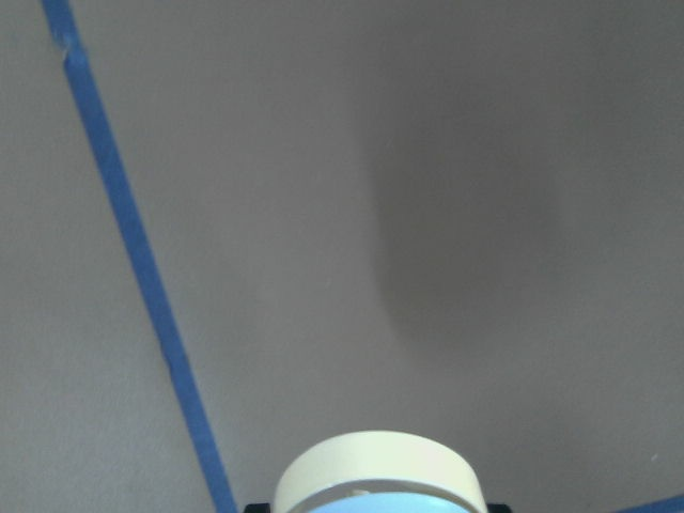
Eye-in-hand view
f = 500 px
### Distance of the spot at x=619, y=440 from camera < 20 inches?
yes

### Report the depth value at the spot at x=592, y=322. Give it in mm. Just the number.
226

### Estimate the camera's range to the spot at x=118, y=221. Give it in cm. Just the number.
21.0

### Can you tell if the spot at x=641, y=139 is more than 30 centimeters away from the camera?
no

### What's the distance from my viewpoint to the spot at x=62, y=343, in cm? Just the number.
22.1

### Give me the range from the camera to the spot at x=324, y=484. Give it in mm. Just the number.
120

